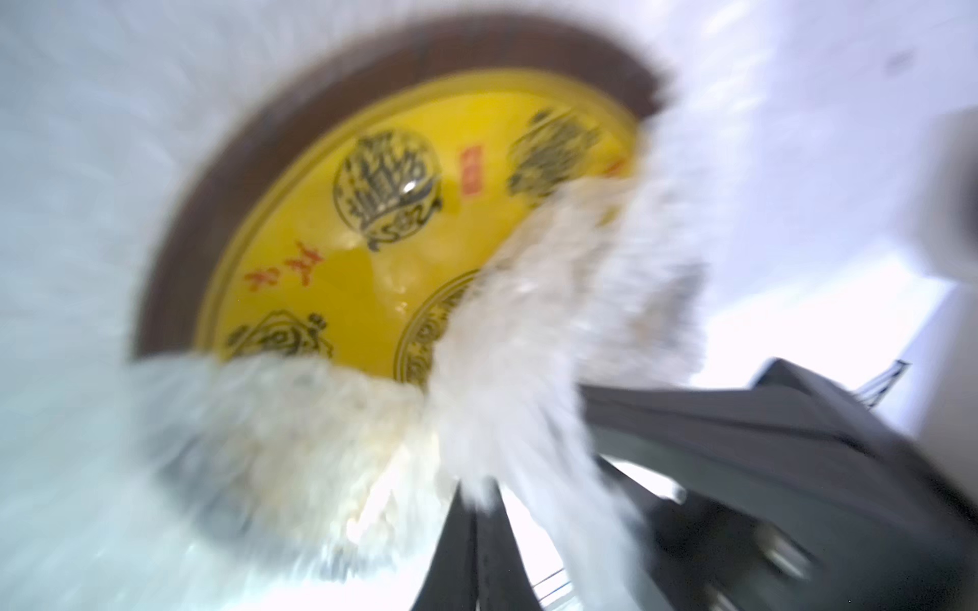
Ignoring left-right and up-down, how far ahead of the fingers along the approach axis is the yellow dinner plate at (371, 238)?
About 1.5 centimetres.
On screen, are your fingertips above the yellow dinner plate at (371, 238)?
No.
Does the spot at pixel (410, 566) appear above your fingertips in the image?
No.
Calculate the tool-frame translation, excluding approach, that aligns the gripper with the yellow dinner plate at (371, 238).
2.6 centimetres to the left, 6.4 centimetres up.
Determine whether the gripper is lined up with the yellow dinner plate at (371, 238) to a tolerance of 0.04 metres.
No.
